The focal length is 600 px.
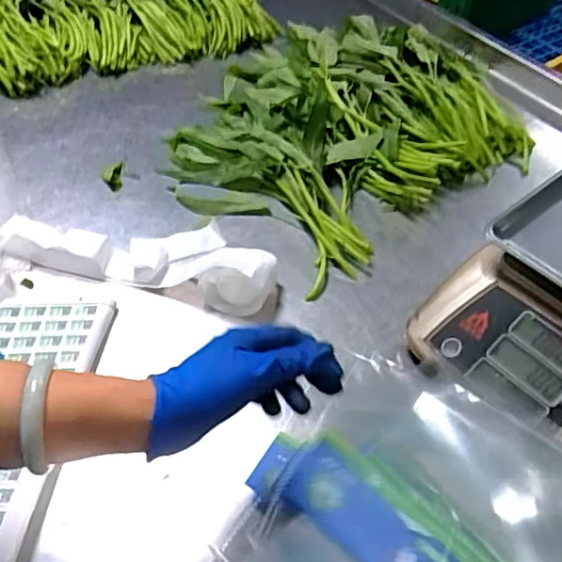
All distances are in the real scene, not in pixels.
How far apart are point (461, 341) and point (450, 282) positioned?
0.065 metres

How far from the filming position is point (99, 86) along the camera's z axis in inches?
37.73

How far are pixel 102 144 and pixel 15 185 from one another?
134 millimetres

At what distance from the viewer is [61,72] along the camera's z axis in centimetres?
92.9

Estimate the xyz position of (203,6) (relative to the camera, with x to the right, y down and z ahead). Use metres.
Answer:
(-0.131, -0.466, 1.005)

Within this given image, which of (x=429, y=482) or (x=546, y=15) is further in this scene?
(x=546, y=15)

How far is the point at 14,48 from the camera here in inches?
36.19

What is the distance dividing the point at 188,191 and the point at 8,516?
0.443m

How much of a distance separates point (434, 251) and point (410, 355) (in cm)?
16.4

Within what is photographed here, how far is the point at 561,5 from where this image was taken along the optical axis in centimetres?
221.1

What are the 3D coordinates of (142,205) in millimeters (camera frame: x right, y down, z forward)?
(-181, -98, 769)

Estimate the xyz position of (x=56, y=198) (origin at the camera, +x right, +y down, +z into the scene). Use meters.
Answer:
(-0.302, -0.111, 0.786)

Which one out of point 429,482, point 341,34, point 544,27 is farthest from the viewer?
point 544,27

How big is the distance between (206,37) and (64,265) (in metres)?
0.510

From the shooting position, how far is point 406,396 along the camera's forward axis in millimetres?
580

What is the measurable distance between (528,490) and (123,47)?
87.8 centimetres

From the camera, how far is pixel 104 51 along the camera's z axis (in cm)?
95.6

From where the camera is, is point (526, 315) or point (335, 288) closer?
point (526, 315)

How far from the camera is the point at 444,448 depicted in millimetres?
555

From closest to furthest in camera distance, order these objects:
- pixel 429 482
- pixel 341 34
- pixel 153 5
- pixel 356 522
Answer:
1. pixel 356 522
2. pixel 429 482
3. pixel 341 34
4. pixel 153 5

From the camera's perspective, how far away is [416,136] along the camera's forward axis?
0.801 m

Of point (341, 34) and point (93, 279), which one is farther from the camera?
point (341, 34)

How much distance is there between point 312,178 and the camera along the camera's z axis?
0.735 metres
